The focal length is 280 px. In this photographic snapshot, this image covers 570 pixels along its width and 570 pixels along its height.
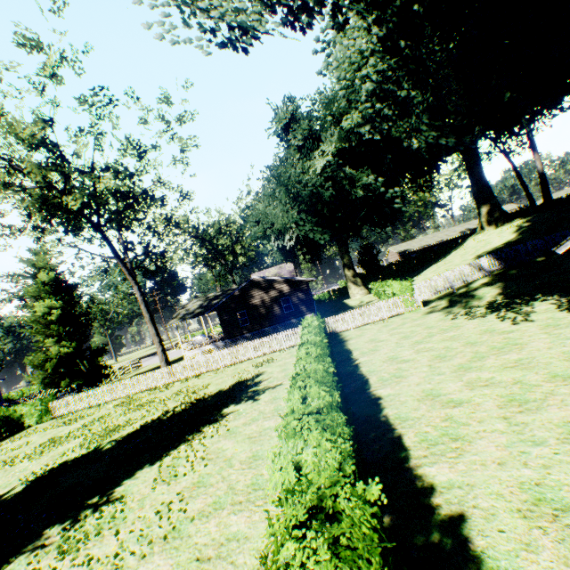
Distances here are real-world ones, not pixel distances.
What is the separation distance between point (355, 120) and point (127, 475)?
29.4m

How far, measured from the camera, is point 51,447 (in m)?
15.0

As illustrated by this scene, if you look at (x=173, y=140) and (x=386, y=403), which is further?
(x=173, y=140)

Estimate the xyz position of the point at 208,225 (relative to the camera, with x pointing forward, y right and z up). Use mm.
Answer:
(50875, -13593, 10572)

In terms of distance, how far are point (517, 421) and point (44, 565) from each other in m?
10.5

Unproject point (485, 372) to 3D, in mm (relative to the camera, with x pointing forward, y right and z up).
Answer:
(8367, 5896, -2576)

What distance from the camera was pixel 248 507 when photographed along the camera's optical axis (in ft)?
19.5

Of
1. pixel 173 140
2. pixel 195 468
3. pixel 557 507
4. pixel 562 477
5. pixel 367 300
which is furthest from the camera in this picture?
pixel 367 300

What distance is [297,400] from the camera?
5996mm

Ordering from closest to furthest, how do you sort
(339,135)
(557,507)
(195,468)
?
(557,507) → (195,468) → (339,135)

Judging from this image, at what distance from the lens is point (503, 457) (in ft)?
16.9

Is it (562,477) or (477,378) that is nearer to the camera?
(562,477)

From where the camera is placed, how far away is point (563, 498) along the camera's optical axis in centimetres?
409

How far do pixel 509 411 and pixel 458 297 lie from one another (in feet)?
46.5

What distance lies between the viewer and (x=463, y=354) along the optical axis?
10117 millimetres

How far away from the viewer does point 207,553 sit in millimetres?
5094

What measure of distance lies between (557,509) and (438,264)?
98.9 feet

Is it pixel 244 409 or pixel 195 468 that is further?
pixel 244 409

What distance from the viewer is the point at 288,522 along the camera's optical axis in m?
2.85

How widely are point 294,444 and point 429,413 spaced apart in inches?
181

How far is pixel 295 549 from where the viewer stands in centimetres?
265

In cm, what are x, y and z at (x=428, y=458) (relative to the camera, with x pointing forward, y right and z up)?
(570, 287, -346)

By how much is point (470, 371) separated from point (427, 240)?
6152 cm
